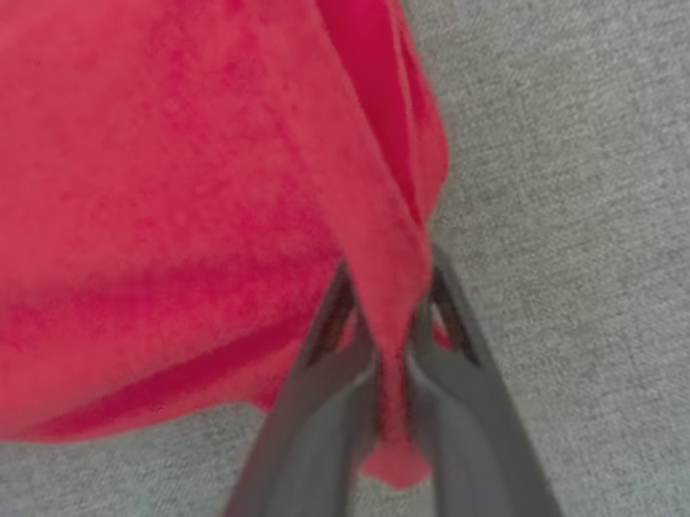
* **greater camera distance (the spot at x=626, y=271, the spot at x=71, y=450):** The spot at x=71, y=450.
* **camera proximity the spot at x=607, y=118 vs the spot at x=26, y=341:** The spot at x=607, y=118.
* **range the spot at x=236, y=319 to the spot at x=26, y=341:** 4.2 centimeters.
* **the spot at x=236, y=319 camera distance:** 13.1 centimeters.
